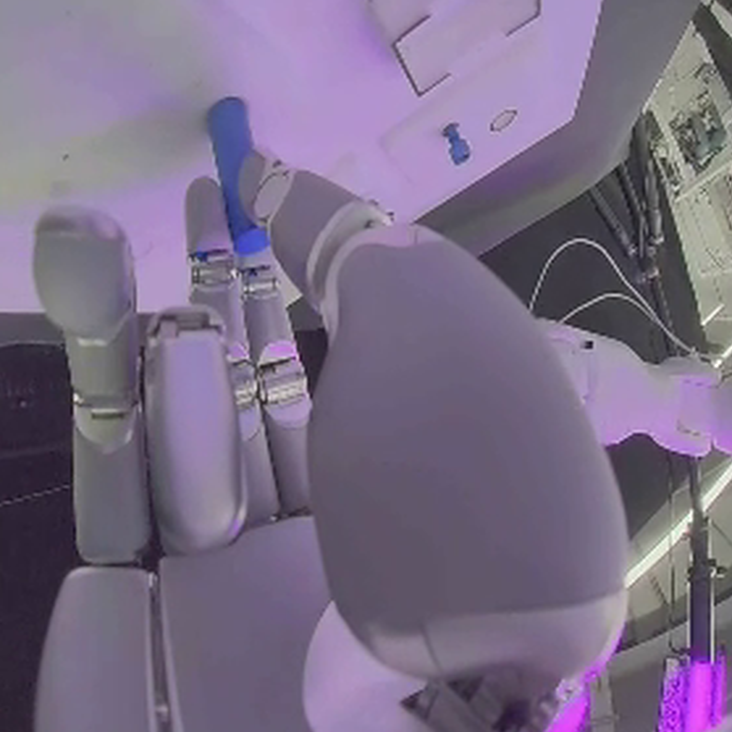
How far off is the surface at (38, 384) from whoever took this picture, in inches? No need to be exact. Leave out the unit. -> 22
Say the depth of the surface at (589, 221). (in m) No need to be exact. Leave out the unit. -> 0.64
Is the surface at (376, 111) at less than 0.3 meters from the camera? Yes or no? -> Yes
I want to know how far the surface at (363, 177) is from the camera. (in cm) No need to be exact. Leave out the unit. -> 22
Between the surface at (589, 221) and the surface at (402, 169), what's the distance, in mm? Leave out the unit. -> 618
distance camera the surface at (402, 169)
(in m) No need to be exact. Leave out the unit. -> 0.24
